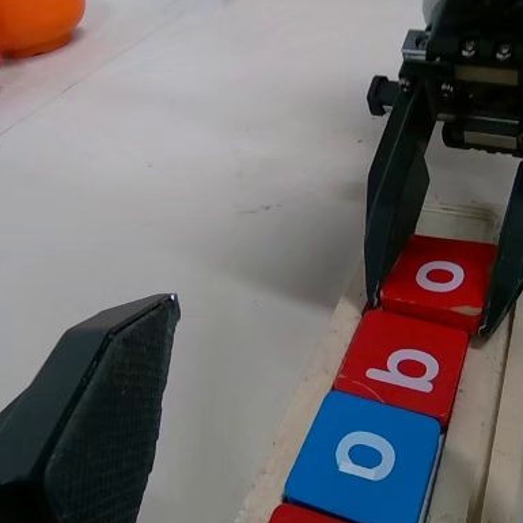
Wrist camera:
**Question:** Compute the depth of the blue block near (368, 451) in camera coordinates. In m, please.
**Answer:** 0.125 meters

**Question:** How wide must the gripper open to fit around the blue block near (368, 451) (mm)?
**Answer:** 30 millimeters

